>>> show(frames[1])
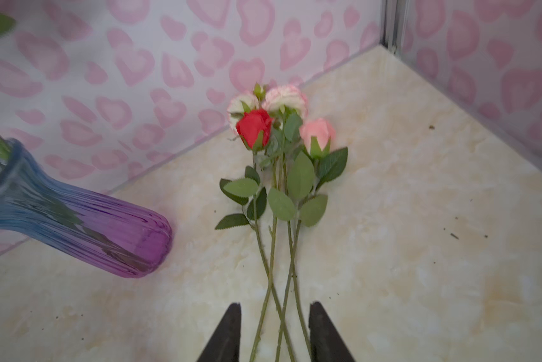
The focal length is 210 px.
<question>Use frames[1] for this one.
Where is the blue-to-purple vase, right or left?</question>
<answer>left</answer>
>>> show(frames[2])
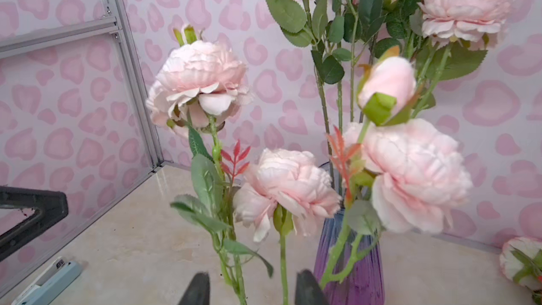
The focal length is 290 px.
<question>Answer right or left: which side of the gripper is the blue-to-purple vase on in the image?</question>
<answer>right</answer>
